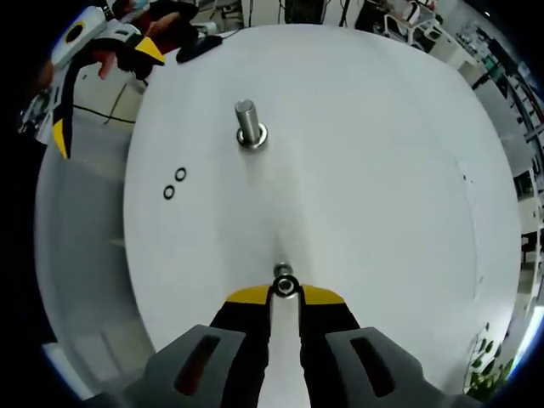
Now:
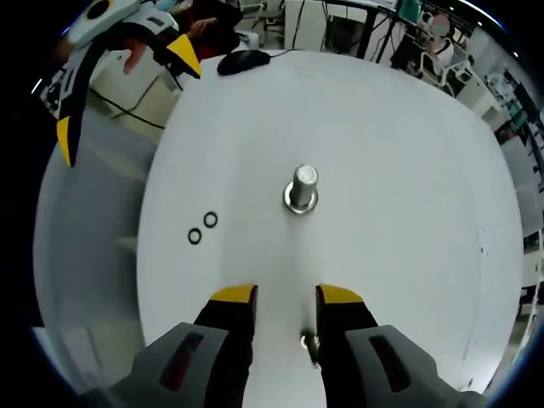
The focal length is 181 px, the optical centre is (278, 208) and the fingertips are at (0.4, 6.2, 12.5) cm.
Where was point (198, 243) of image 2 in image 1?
[172, 197]
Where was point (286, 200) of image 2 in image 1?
[239, 138]
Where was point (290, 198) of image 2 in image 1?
[243, 136]
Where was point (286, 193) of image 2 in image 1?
[239, 133]
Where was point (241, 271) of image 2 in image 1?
[213, 222]
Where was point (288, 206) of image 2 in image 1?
[242, 143]
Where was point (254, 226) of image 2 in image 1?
[217, 170]
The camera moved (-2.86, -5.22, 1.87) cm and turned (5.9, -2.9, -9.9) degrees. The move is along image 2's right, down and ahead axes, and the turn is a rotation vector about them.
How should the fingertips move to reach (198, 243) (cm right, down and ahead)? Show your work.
In image 1: (172, 197)
Lens distortion: too large to triangulate
Depth ~ 18.4 cm
Right of the camera ~ -8.9 cm
Down from the camera ~ 3.9 cm
Offset = (right, down, depth) - fingertips = (-8.9, 3.9, 18.4) - (0.4, 6.2, 12.5) = (-9.3, -2.3, 5.9) cm
Would closing now pinch that exact spot? no
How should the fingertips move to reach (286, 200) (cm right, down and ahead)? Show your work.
In image 1: (239, 138)
Lens distortion: too large to triangulate
Depth ~ 18.2 cm
Right of the camera = (x - centre x) * depth / focal length = (286 - 278) * 18.2 / 181 = 0.8 cm
Down from the camera = (y - centre y) * depth / focal length = (200 - 208) * 18.2 / 181 = -0.8 cm
Offset = (right, down, depth) - fingertips = (0.8, -0.8, 18.2) - (0.4, 6.2, 12.5) = (0.4, -7.0, 5.7) cm
Would closing now pinch that exact spot? no
